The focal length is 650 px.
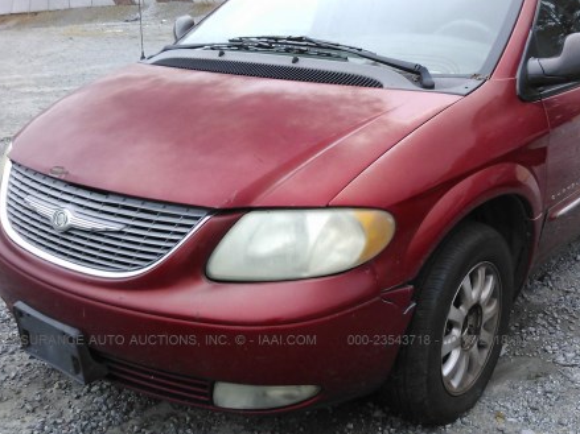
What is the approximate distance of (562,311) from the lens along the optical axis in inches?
126

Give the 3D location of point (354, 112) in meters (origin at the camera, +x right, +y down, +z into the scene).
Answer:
(0.22, -0.35, 2.14)

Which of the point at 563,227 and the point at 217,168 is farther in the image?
the point at 563,227

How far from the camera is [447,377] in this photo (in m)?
2.26

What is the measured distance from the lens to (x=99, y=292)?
195 cm

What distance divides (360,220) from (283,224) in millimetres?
217

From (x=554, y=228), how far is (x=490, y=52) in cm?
85

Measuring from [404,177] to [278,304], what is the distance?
53cm

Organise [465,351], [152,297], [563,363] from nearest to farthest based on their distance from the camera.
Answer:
1. [152,297]
2. [465,351]
3. [563,363]

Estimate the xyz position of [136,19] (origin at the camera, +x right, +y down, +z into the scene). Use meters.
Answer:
(-7.61, -9.88, 32.39)

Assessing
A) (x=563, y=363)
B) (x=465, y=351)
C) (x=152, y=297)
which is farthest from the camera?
(x=563, y=363)

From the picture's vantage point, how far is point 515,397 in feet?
8.30

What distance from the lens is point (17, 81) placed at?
1206 cm

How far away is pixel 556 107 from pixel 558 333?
1103 millimetres

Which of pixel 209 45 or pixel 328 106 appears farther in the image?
pixel 209 45

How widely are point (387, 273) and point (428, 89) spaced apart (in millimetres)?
787

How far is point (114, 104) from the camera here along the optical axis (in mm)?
2457

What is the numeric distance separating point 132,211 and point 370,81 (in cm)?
99

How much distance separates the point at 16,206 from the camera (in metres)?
2.34

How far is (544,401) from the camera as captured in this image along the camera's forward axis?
2.50 meters

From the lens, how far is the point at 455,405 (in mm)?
2316

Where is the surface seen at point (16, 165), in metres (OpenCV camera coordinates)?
(-1.00, -0.19, 2.44)

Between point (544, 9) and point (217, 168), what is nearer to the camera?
point (217, 168)
